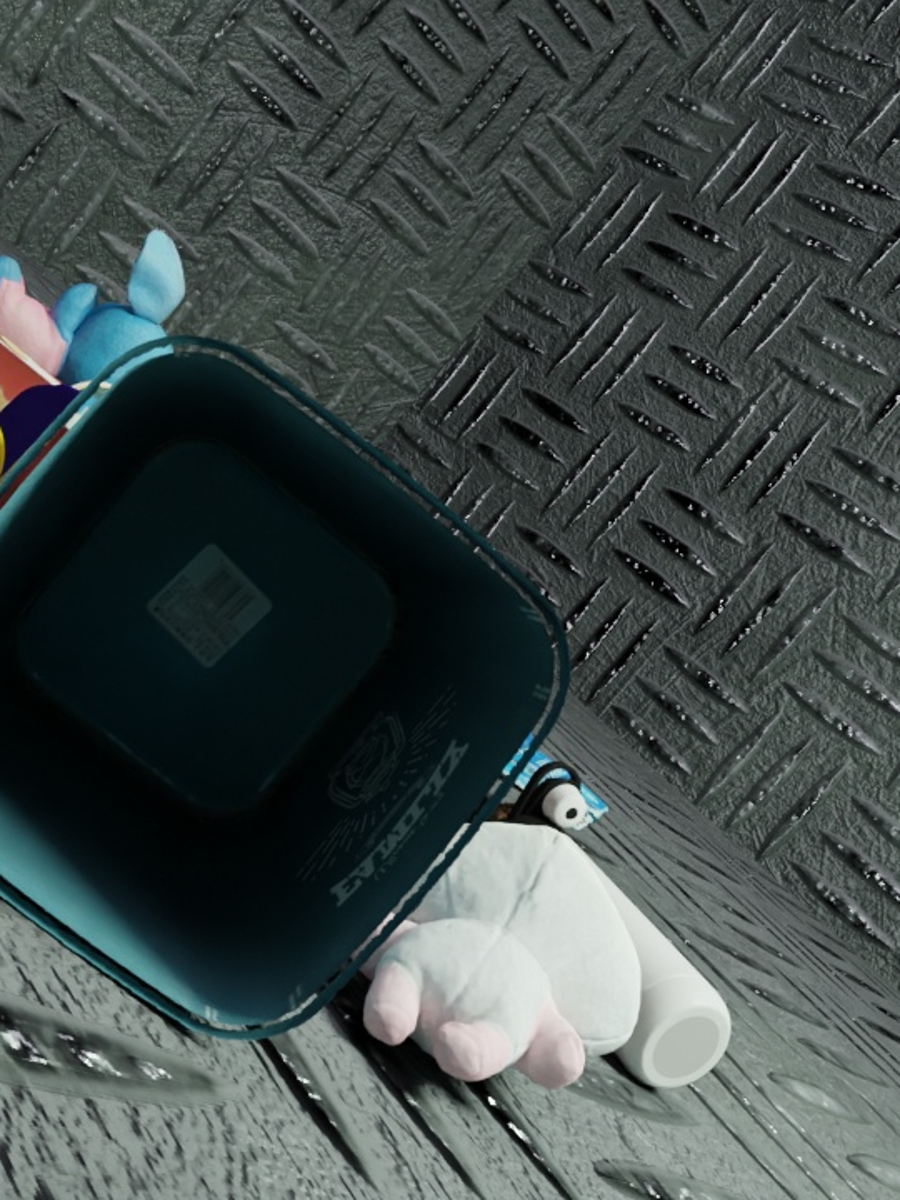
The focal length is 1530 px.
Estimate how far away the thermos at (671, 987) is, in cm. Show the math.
Edges: (527, 767), (710, 1071)
Real span across the line of sight ≈ 22.5 cm
Span in the image = √((710 - 527)² + (1071 - 767)²) = 355 px
Depth = focal length · real span / span in the image = 1530 · 22.5 / 355 = 97.0 cm
